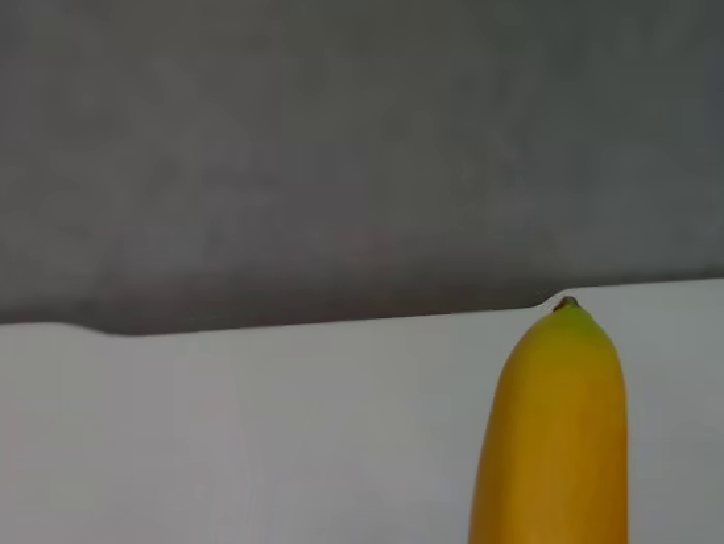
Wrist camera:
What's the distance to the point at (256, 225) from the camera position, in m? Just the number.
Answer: 0.553
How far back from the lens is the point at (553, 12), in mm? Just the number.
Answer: 509
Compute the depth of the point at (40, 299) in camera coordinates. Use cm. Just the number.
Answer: 54.7
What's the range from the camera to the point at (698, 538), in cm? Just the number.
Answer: 45.4
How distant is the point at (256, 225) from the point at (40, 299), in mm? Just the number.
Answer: 154
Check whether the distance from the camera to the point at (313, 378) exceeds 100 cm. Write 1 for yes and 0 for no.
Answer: 0
